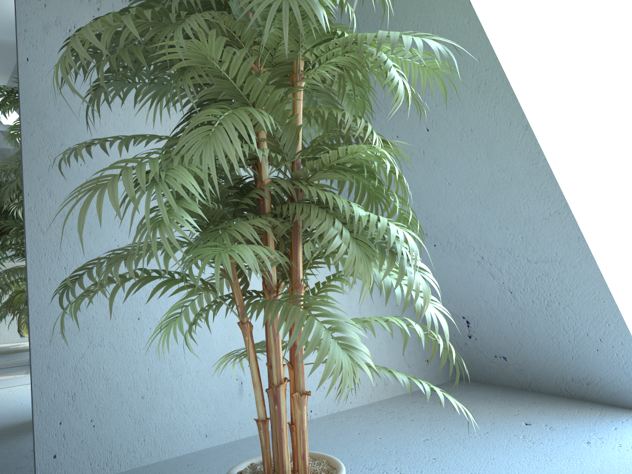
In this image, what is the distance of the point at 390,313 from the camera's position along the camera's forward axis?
2931mm

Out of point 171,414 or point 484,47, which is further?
point 171,414

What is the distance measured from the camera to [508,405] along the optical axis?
260 cm

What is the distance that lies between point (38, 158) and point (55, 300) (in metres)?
0.52

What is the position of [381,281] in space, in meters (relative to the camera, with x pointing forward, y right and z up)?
(1.09, 0.13, -0.09)

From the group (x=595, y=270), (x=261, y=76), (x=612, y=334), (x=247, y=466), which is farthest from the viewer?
(x=612, y=334)

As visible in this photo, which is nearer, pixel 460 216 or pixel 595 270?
pixel 595 270

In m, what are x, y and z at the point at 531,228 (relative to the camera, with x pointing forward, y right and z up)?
(2.14, 0.84, 0.03)

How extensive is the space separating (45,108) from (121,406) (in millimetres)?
1143

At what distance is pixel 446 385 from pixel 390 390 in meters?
0.38

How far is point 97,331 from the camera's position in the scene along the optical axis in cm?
205

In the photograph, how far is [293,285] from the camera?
4.16 ft

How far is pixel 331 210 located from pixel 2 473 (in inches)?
62.0

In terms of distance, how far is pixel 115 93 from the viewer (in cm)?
138

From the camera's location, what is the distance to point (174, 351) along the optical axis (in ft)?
7.28

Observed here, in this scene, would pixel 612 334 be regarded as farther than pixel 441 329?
No

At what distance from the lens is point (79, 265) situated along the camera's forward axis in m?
2.03

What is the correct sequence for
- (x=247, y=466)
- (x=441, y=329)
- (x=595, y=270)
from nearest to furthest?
(x=247, y=466) → (x=595, y=270) → (x=441, y=329)

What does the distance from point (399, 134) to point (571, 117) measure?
2.11 ft

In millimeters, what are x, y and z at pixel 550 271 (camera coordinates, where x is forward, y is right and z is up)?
(2217, 951, -139)

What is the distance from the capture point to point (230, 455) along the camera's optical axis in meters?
2.17

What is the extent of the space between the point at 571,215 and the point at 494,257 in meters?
0.45

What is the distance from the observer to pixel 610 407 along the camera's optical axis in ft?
8.13
